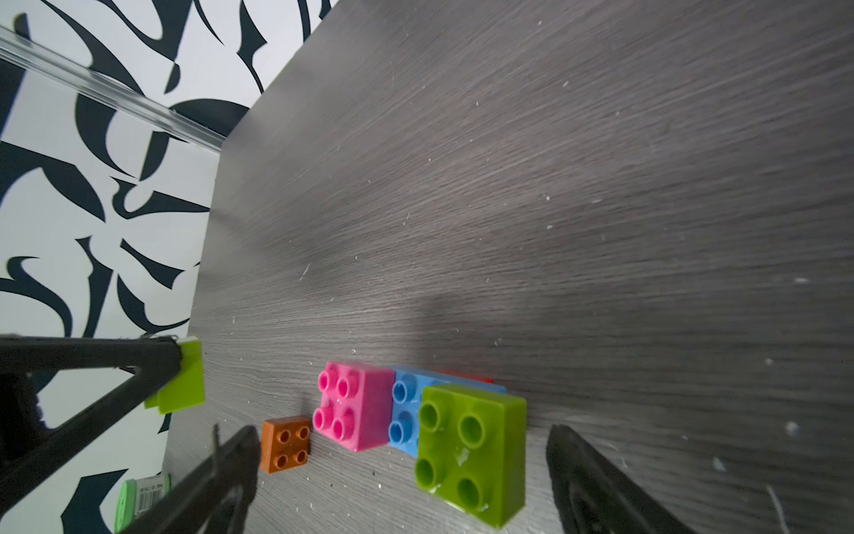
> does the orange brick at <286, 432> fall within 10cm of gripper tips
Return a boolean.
false
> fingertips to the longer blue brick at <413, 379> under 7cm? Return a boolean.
true
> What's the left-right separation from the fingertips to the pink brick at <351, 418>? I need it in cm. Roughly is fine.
3 to the left
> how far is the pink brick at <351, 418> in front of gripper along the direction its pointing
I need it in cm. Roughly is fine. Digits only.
3
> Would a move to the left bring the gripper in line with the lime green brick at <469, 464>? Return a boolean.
false
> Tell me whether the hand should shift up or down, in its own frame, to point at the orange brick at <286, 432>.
down
